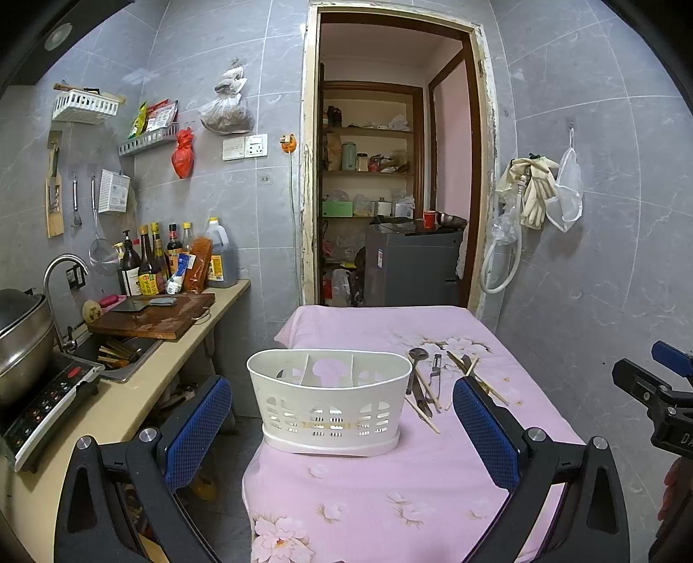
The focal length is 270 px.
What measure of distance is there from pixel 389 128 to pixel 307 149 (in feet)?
4.769

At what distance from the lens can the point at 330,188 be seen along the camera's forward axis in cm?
211.4

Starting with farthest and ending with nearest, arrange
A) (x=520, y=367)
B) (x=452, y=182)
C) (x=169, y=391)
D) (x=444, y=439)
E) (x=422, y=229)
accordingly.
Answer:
(x=452, y=182) > (x=422, y=229) > (x=169, y=391) > (x=520, y=367) > (x=444, y=439)

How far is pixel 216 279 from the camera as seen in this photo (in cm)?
88.2

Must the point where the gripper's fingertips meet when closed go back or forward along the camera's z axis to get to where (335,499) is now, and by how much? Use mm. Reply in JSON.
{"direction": "forward", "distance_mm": 101}

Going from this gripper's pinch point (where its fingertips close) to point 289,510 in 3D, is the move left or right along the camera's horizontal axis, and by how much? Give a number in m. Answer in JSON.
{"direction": "left", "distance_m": 0.056}

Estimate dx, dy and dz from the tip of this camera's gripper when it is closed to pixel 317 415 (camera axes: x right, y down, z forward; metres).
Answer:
(-0.028, 0.092, 0.149)

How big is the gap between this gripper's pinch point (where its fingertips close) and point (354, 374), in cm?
21.1

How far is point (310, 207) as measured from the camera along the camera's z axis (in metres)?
0.914

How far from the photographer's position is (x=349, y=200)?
2141mm

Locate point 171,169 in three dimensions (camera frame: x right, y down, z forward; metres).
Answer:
(-0.679, -0.528, 0.801)

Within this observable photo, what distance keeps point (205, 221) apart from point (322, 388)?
35.42 inches

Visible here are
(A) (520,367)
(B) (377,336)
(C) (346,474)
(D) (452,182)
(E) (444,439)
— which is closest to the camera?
(C) (346,474)

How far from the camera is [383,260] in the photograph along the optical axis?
1.404 metres

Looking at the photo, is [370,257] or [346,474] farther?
[370,257]

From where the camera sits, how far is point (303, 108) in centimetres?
76.7

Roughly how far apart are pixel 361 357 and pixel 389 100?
94.06 inches

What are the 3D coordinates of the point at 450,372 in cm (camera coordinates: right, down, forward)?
(21.0, 13.6, 47.6)

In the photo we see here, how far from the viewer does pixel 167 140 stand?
702 mm

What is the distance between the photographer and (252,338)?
3.538ft

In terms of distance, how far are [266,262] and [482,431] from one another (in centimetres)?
97.2

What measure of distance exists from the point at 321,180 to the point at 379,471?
1053 millimetres

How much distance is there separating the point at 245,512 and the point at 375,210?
2138 millimetres

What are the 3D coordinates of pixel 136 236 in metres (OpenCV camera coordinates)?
(-0.752, -0.239, 0.739)

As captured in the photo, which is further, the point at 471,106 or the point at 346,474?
the point at 471,106

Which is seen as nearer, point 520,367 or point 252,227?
point 520,367

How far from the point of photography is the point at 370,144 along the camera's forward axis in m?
1.992
